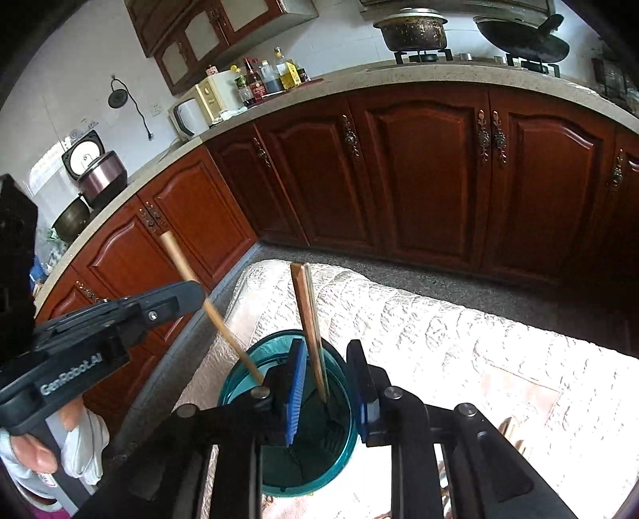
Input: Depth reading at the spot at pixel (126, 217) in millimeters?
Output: The camera is 749 millimeters from the spot at pixel (126, 217).
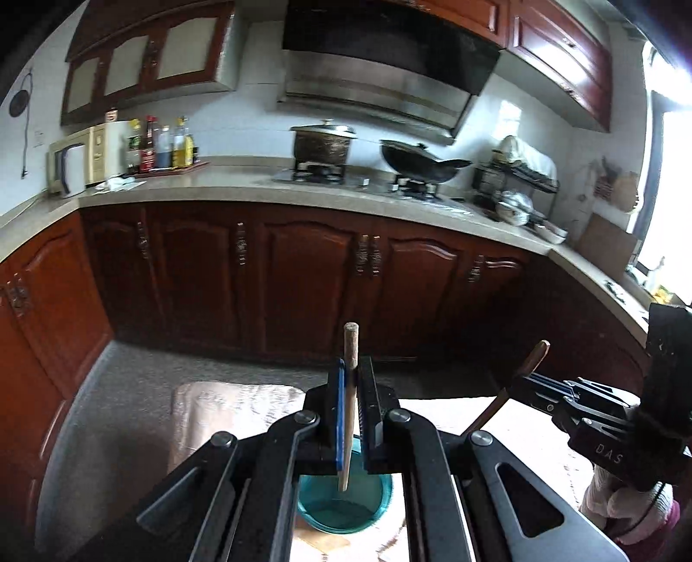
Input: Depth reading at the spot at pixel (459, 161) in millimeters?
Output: The camera is 683 millimeters from the spot at pixel (459, 161).
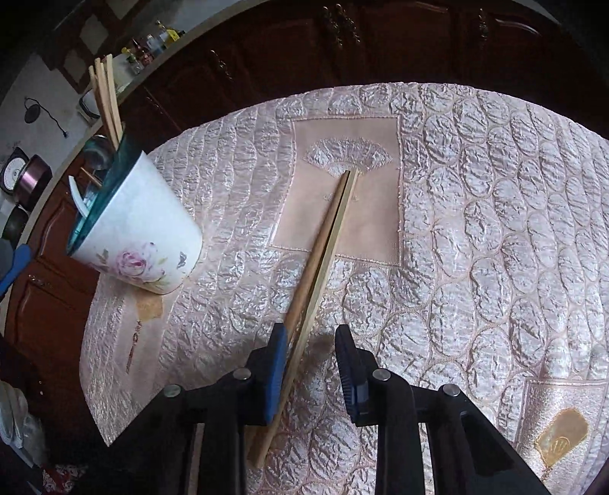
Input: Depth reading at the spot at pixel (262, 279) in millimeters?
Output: The camera is 171 millimeters from the spot at pixel (262, 279).
